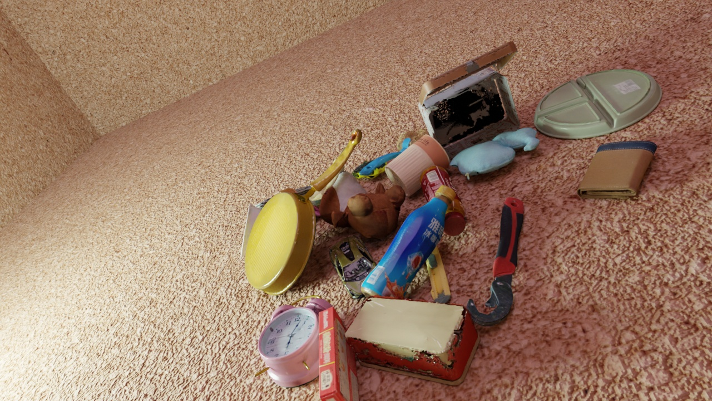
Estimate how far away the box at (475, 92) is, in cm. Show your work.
Opposite edges: (419, 95), (516, 52)
Real size ≈ 20.9 cm
Size in the image = √((516 - 419)² + (95 - 52)²) = 106 px
Focal length ≈ 510 px
Distance from the camera = focal length · real size / size in the image = 510 · 20.9 / 106 = 100.6 cm
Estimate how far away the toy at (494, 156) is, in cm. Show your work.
Opposite edges: (452, 165), (534, 129)
Real size ≈ 17.2 cm
Size in the image = √((534 - 452)² + (165 - 129)²) = 90 px
Distance from the camera = focal length · real size / size in the image = 510 · 17.2 / 90 = 97.5 cm
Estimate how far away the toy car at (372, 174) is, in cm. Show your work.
Opposite edges: (353, 171), (384, 171)
Real size ≈ 7.3 cm
Size in the image = 384 - 353 = 31 px
Distance from the camera = focal length · real size / size in the image = 510 · 7.3 / 31 = 120.1 cm
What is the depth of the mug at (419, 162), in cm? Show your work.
Opposite edges: (392, 184), (442, 146)
Real size ≈ 12.7 cm
Size in the image = √((442 - 392)² + (184 - 146)²) = 63 px
Distance from the camera = focal length · real size / size in the image = 510 · 12.7 / 63 = 102.8 cm
